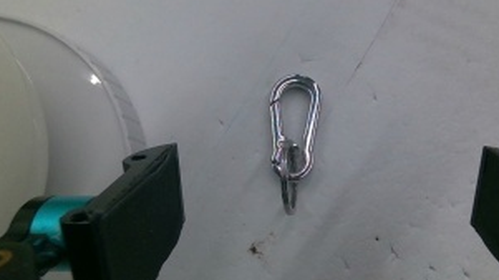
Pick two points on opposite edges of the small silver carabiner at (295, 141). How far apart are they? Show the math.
Actual size ~ 5.5 cm
Edges: (295, 75), (295, 197)
Apparent size = 197 - 75 = 122 px
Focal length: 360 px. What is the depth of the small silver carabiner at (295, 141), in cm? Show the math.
Distance from the camera = focal length * actual size / apparent size = 360 * 5.5 / 122 = 16.2 cm
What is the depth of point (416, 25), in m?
0.169
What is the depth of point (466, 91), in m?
0.162
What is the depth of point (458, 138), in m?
0.158
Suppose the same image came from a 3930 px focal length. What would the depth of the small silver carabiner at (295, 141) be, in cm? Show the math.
Distance from the camera = focal length * actual size / apparent size = 3930 * 5.5 / 122 = 177.2 cm
